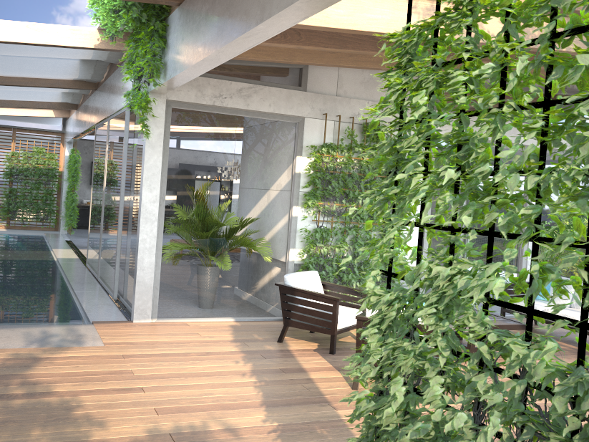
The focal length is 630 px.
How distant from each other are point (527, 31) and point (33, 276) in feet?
28.4

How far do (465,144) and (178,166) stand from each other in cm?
570

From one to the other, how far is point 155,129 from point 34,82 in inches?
226

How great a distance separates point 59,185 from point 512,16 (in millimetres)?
19230

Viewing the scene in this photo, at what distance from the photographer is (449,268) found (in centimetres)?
224

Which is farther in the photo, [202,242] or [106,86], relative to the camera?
[106,86]

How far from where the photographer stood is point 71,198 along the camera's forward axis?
58.0ft

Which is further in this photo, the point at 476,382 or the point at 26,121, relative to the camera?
the point at 26,121

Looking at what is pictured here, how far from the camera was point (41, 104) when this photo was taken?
15819mm

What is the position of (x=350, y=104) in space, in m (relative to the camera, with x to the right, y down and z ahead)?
(0.74, -1.55, 8.44)

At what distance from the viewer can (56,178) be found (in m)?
19.5

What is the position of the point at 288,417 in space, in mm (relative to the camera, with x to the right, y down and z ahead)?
(-48, 1441, 4706)

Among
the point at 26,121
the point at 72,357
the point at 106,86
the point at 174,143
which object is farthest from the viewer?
the point at 26,121

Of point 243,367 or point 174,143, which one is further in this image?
point 174,143

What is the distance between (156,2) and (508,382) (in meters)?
5.26

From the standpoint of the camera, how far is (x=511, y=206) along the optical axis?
2.12m

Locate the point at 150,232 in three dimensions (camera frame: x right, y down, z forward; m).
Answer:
(-1.70, 0.13, 7.47)

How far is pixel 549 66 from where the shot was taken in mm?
1960

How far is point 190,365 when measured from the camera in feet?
19.2

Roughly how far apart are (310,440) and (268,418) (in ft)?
1.55

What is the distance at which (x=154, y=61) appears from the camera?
6.52 meters

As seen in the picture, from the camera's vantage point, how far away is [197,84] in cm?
758

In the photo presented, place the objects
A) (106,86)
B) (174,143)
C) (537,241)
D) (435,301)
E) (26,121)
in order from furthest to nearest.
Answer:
1. (26,121)
2. (106,86)
3. (174,143)
4. (435,301)
5. (537,241)
